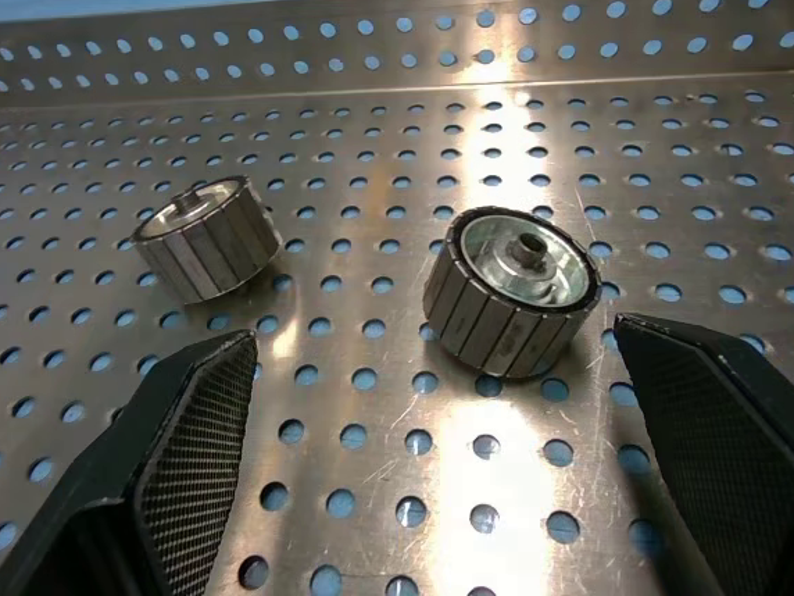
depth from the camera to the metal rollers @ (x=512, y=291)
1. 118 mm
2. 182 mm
1
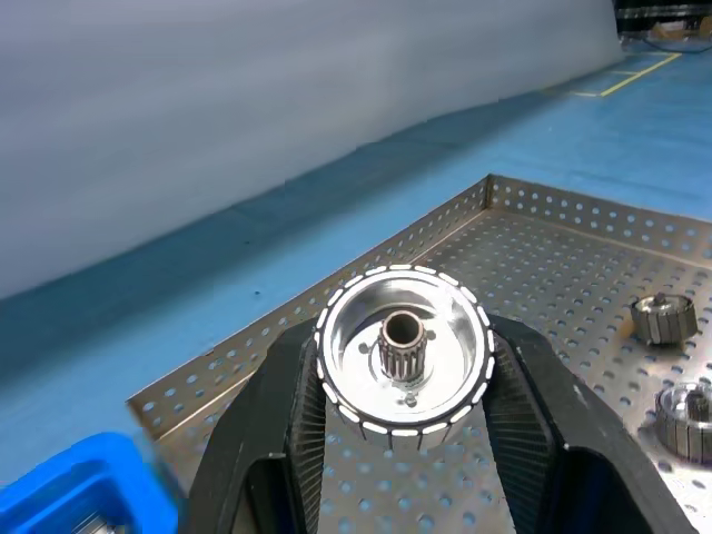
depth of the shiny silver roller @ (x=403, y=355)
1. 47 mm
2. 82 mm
2
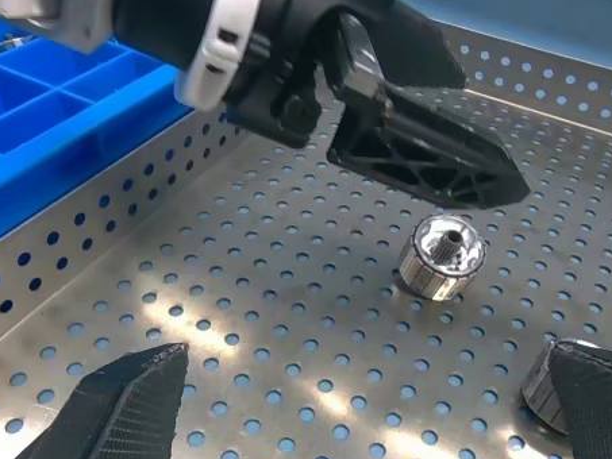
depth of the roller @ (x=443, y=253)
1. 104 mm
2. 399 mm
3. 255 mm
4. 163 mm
3
